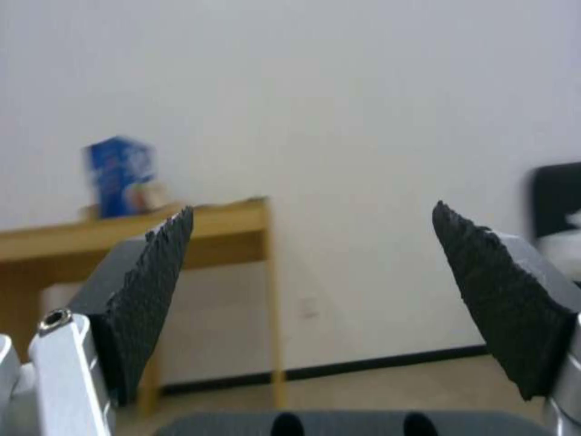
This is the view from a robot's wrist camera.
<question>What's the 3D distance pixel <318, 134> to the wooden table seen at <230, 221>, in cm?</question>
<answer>approximately 73.2 centimetres</answer>
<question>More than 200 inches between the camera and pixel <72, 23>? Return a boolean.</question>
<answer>false</answer>
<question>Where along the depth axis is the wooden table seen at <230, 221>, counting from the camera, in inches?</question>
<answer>approximately 54.3 inches</answer>
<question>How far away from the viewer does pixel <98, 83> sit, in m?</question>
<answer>approximately 1.718 metres</answer>
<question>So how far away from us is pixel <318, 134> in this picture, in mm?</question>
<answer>approximately 1795 millimetres</answer>
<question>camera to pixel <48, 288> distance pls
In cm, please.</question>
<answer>approximately 161.1 centimetres</answer>
